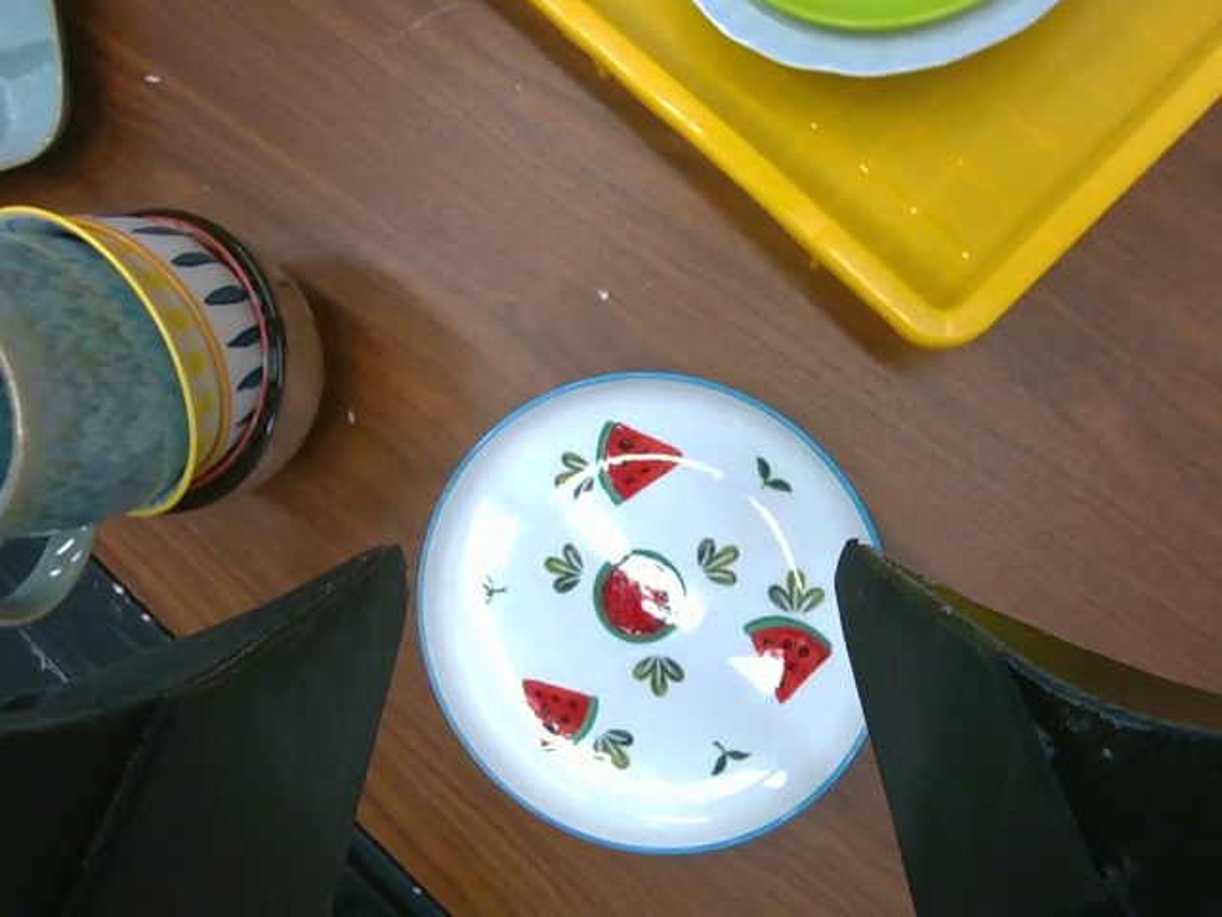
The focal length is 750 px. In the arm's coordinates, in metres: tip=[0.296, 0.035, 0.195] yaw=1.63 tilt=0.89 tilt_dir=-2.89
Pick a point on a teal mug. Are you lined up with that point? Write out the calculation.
Teal mug: pixel (96, 409)
Where the gripper would land, going straight down: (717, 507)
Gap right in the picture ≈ -0.189 m
Gap up in the picture ≈ 0.036 m
Picture right, in the arm's axes = (cos(yaw), sin(yaw)) = (cos(1.63), sin(1.63)) = (-0.059, 0.998)
Picture up, in the arm's axes = (-sin(yaw), cos(yaw)) = (-0.998, -0.059)
Move = gap right · picture right + gap up · picture up = -0.189 · (-0.059, 0.998) + 0.036 · (-0.998, -0.059) = (-0.025, -0.191) m
New position = tip + move = (0.296, 0.035) + (-0.025, -0.191) = (0.271, -0.156) m
Length of the move = √((-0.025)² + (-0.191)²) = 0.193 m
Lined up (within 0.02 m)? 0.193 ≥ 0.02, so no
